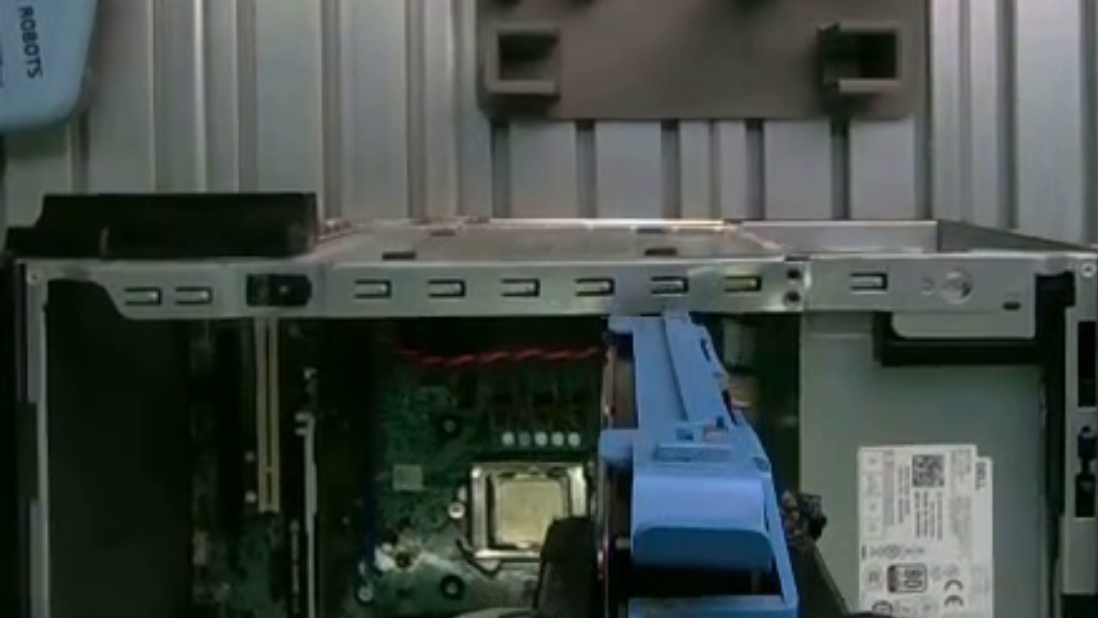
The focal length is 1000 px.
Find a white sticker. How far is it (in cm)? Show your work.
Pixel: (925, 493)
Opposite edges: (860, 558), (991, 558)
Size in the image = 991 - 860 = 131 px
Real size ≈ 4.1 cm
Depth = focal length · real size / size in the image = 1000 · 4.1 / 131 = 31.3 cm
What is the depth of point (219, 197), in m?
0.33
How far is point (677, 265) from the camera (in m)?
0.29
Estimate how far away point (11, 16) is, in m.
0.42
